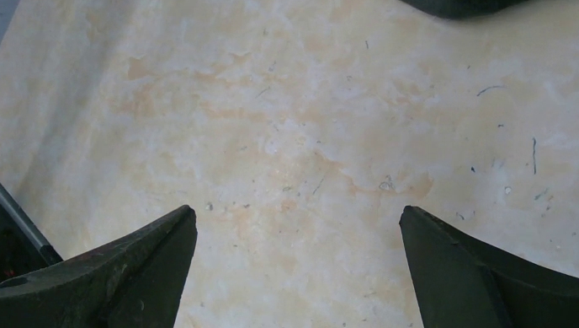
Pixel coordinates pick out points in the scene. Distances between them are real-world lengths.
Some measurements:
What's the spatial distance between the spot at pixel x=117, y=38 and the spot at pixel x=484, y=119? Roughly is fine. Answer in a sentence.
The distance from the spot at pixel x=117, y=38 to the spot at pixel x=484, y=119 is 43 cm.

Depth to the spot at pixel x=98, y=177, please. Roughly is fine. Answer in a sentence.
The z-distance from the camera to the spot at pixel x=98, y=177 is 44 cm.

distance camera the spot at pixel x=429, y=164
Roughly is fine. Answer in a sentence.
The distance from the camera to the spot at pixel x=429, y=164 is 26 cm.

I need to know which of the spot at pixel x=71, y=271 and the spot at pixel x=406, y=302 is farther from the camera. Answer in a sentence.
Between the spot at pixel x=406, y=302 and the spot at pixel x=71, y=271, the one that lies farther from the camera is the spot at pixel x=406, y=302.

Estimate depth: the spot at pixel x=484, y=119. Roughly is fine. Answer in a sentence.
In camera coordinates, the spot at pixel x=484, y=119 has a depth of 25 cm.

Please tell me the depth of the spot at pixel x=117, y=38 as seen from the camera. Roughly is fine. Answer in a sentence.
From where the picture was taken, the spot at pixel x=117, y=38 is about 46 cm away.

